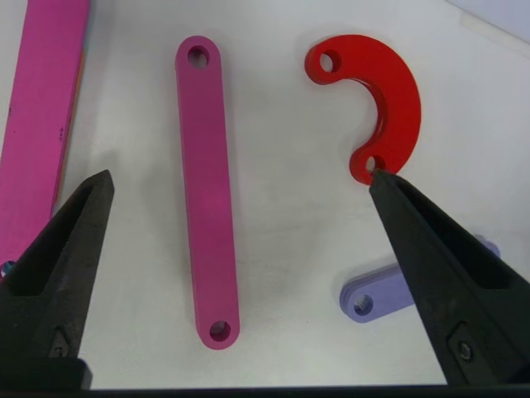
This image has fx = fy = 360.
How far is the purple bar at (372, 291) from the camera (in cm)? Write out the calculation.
Actual span ≈ 2.1 cm
Edge pixels: (365, 274), (382, 316)
Span in the image = sqrt((382 - 365)^2 + (316 - 274)^2) = 45 px
Depth = focal length * actual span / span in the image = 360 * 2.1 / 45 = 16.8 cm
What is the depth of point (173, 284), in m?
0.152
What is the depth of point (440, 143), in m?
0.178
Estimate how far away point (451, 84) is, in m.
0.179
